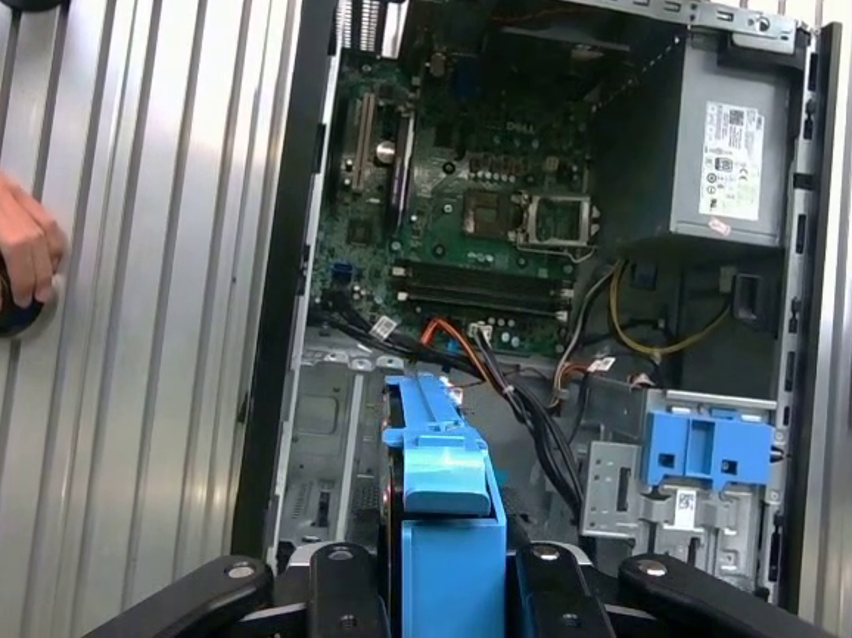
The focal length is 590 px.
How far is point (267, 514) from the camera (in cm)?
34.4
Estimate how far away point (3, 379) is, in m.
0.500
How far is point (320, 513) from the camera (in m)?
0.418
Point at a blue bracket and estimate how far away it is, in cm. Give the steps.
Pixel: (717, 447)
Edge pixels: (705, 481), (711, 411)
Span in pixels = sqrt((711 - 705)**2 + (481 - 411)**2) = 70 px
Physical span ~ 4.4 cm
Depth = focal length * physical span / span in pixels = 590 * 4.4 / 70 = 37.1 cm
